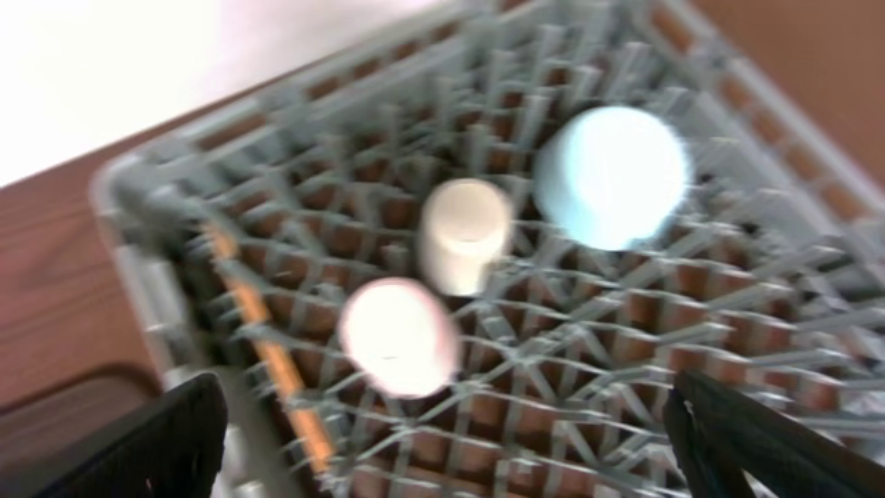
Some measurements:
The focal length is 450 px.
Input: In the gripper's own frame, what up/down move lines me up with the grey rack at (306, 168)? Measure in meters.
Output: 0.036m down
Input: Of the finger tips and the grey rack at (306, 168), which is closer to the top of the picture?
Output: The grey rack at (306, 168)
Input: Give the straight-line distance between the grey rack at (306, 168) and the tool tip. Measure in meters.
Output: 0.365m
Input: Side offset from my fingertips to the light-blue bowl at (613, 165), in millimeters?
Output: 128mm right
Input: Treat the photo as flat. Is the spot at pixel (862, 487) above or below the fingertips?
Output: Below
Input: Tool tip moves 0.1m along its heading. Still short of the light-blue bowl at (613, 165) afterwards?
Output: Yep
